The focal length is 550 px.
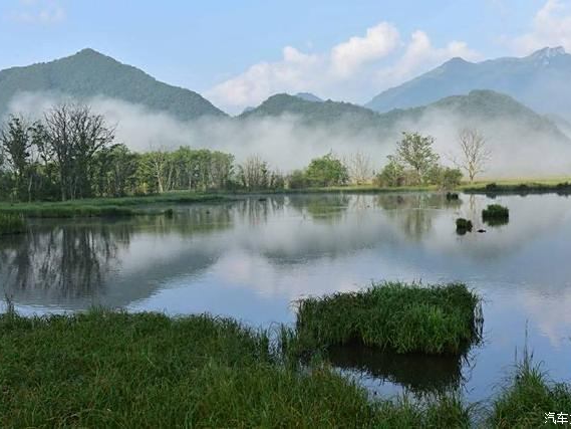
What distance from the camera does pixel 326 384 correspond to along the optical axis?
23.9ft

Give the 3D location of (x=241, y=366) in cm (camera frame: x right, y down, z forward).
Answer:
(-68, 233, 844)

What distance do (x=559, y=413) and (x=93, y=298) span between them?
13.1m

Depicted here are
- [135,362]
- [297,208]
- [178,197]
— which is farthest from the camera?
[178,197]

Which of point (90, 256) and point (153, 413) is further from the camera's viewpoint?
point (90, 256)

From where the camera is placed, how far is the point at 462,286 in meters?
13.3

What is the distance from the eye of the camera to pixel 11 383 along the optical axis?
24.8 feet

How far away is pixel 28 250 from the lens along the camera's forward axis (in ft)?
88.4

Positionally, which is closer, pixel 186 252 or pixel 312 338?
pixel 312 338

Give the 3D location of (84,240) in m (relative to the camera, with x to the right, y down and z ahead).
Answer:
(-11.43, 1.49, 31.13)

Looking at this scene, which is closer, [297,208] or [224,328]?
[224,328]

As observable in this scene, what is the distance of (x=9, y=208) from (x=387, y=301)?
43.3 metres

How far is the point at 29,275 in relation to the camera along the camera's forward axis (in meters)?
20.5

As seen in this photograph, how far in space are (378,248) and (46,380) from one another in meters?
18.8

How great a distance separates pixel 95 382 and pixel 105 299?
9.28 meters

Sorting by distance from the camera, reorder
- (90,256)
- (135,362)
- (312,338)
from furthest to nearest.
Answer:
(90,256), (312,338), (135,362)

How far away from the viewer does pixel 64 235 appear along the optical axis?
33768 mm

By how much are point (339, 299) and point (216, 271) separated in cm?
863

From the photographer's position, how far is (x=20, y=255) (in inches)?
996

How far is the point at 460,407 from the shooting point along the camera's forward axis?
7102 millimetres

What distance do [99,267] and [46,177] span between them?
46145mm

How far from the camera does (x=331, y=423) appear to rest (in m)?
6.13

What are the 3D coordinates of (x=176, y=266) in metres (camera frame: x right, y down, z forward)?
(-4.33, 2.06, 21.68)
